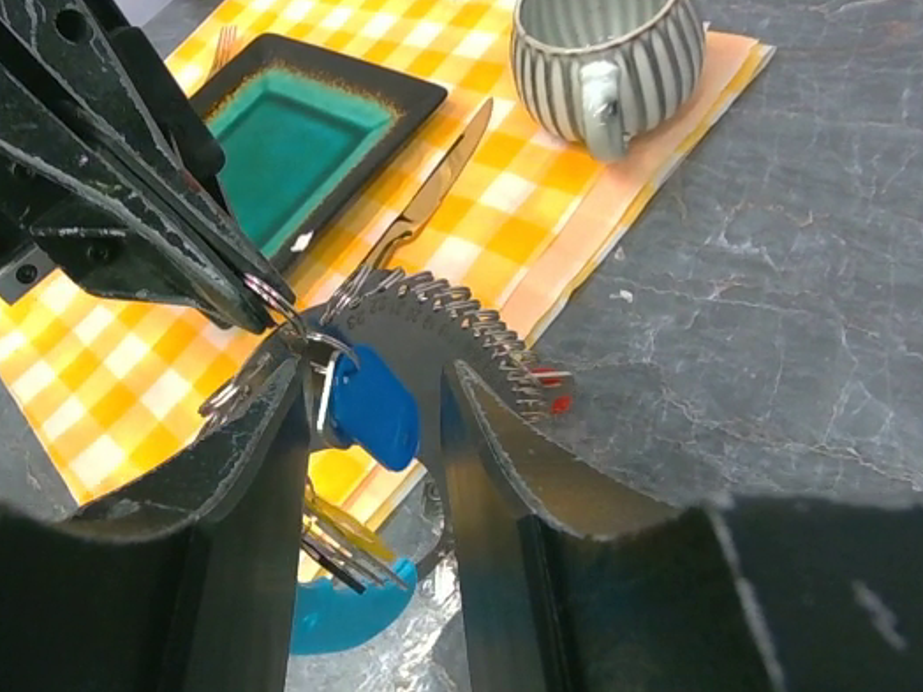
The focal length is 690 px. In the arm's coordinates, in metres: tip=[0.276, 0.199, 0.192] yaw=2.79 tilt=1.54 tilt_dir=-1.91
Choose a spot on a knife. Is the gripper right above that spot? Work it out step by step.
Knife: pixel (414, 217)
Spot straight below the gripper: (531, 585)
Gap right in the image ≈ -0.039 m
Gap up in the image ≈ 0.209 m
Image right, in the arm's axes = (cos(yaw), sin(yaw)) = (cos(2.79), sin(2.79)) = (-0.939, 0.344)
Image up, in the arm's axes = (-sin(yaw), cos(yaw)) = (-0.344, -0.939)
Move = gap right · image right + gap up · image up = -0.039 · (-0.939, 0.344) + 0.209 · (-0.344, -0.939) = (-0.035, -0.210) m
Target = tip + move = (0.276, 0.199) + (-0.035, -0.210) = (0.241, -0.011) m
Length of the move = √((-0.035)² + (-0.210)²) = 0.213 m
Lined up (within 0.02 m)? 0.213 ≥ 0.02, so no
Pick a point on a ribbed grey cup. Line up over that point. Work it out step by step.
Ribbed grey cup: pixel (606, 16)
Spot straight below the gripper: (531, 585)
Gap right in the image ≈ 0.092 m
Gap up in the image ≈ 0.280 m
Image right, in the arm's axes = (cos(yaw), sin(yaw)) = (cos(2.79), sin(2.79)) = (-0.939, 0.344)
Image up, in the arm's axes = (-sin(yaw), cos(yaw)) = (-0.344, -0.939)
Move = gap right · image right + gap up · image up = 0.092 · (-0.939, 0.344) + 0.280 · (-0.344, -0.939) = (-0.183, -0.231) m
Target = tip + move = (0.276, 0.199) + (-0.183, -0.231) = (0.093, -0.032) m
Length of the move = √((-0.183)² + (-0.231)²) = 0.295 m
Lined up before the move (within 0.02 m)? 0.295 ≥ 0.02, so no
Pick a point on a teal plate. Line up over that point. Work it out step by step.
Teal plate: pixel (305, 120)
Spot straight below the gripper: (531, 585)
Gap right in the image ≈ -0.115 m
Gap up in the image ≈ 0.322 m
Image right, in the arm's axes = (cos(yaw), sin(yaw)) = (cos(2.79), sin(2.79)) = (-0.939, 0.344)
Image up, in the arm's axes = (-sin(yaw), cos(yaw)) = (-0.344, -0.939)
Move = gap right · image right + gap up · image up = -0.115 · (-0.939, 0.344) + 0.322 · (-0.344, -0.939) = (-0.003, -0.342) m
Target = tip + move = (0.276, 0.199) + (-0.003, -0.342) = (0.273, -0.143) m
Length of the move = √((-0.003)² + (-0.342)²) = 0.342 m
Lined up before the move (within 0.02 m)? 0.342 ≥ 0.02, so no
